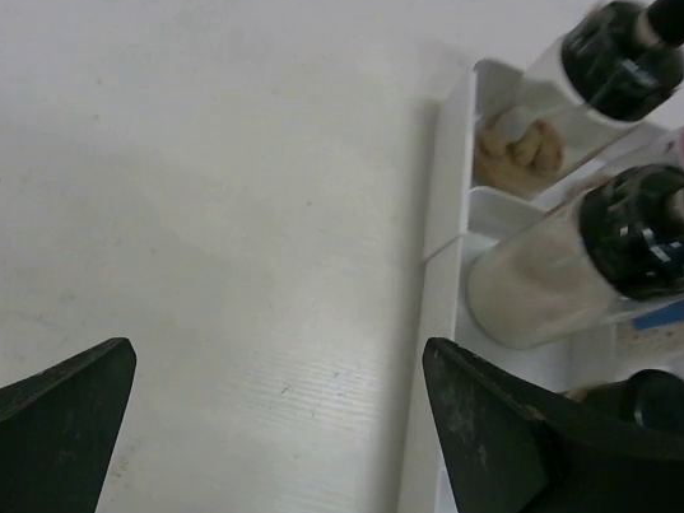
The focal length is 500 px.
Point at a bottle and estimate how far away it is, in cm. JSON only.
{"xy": [620, 250], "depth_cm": 19.8}
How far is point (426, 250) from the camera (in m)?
0.30
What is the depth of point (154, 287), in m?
0.25
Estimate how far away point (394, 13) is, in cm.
36.5
